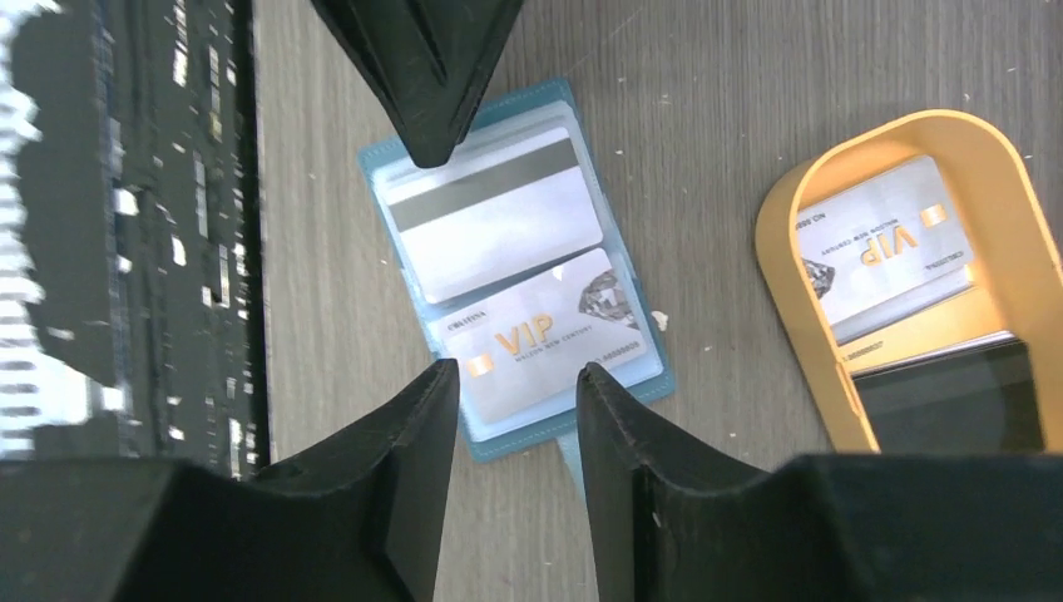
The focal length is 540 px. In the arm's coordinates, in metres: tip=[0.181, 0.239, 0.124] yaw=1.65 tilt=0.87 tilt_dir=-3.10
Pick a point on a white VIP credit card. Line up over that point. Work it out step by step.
White VIP credit card: pixel (522, 339)
Where the gripper would land: (508, 346)
Gap right in the picture ≈ 0.006 m
Gap up in the picture ≈ 0.004 m
Picture right, in the arm's axes = (cos(yaw), sin(yaw)) = (cos(1.65), sin(1.65)) = (-0.079, 0.997)
Picture up, in the arm's axes = (-sin(yaw), cos(yaw)) = (-0.997, -0.079)
Move = gap right × picture right + gap up × picture up = 0.006 × (-0.079, 0.997) + 0.004 × (-0.997, -0.079) = (-0.004, 0.006) m
New position = tip + move = (0.181, 0.239) + (-0.004, 0.006) = (0.177, 0.245) m
Distance to move = √((-0.004)² + 0.006²) = 0.007 m
Lined up to begin with (within 0.02 m)? 0.007 < 0.02, so yes
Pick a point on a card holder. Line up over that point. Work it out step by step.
Card holder: pixel (510, 251)
Where the gripper would land: (508, 346)
Gap right in the picture ≈ 0.001 m
Gap up in the picture ≈ 0.044 m
Picture right, in the arm's axes = (cos(yaw), sin(yaw)) = (cos(1.65), sin(1.65)) = (-0.079, 0.997)
Picture up, in the arm's axes = (-sin(yaw), cos(yaw)) = (-0.997, -0.079)
Move = gap right × picture right + gap up × picture up = 0.001 × (-0.079, 0.997) + 0.044 × (-0.997, -0.079) = (-0.044, -0.002) m
New position = tip + move = (0.181, 0.239) + (-0.044, -0.002) = (0.137, 0.237) m
Distance to move = √((-0.044)² + (-0.002)²) = 0.044 m
Lined up to begin with (within 0.02 m)? 0.044 ≥ 0.02, so no
